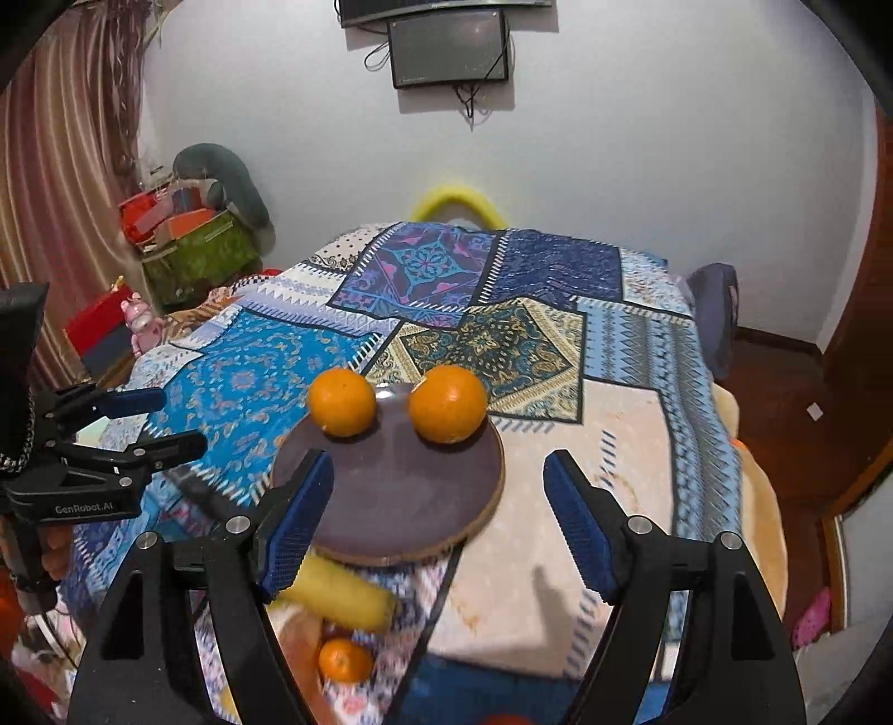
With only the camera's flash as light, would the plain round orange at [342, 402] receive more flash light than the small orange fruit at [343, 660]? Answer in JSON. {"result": "no"}
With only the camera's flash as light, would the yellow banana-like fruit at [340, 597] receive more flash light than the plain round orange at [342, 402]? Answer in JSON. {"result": "yes"}
